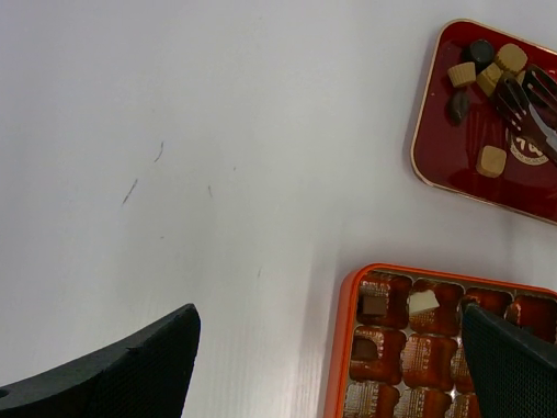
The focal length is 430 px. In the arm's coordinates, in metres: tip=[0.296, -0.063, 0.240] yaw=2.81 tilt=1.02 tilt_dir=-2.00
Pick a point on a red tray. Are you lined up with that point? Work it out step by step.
Red tray: pixel (532, 187)
Going straight down, the gripper lands at: (291, 322)
Gap right in the image ≈ 0.226 m
Gap up in the image ≈ 0.127 m
Image right, in the arm's axes = (cos(yaw), sin(yaw)) = (cos(2.81), sin(2.81)) = (-0.946, 0.326)
Image up, in the arm's axes = (-sin(yaw), cos(yaw)) = (-0.326, -0.946)
Move = gap right × image right + gap up × image up = 0.226 × (-0.946, 0.326) + 0.127 × (-0.326, -0.946) = (-0.255, -0.046) m
Target = tip + move = (0.296, -0.063) + (-0.255, -0.046) = (0.041, -0.109) m
Distance to move = √((-0.255)² + (-0.046)²) = 0.259 m
Lined up (within 0.02 m)? 0.259 ≥ 0.02, so no
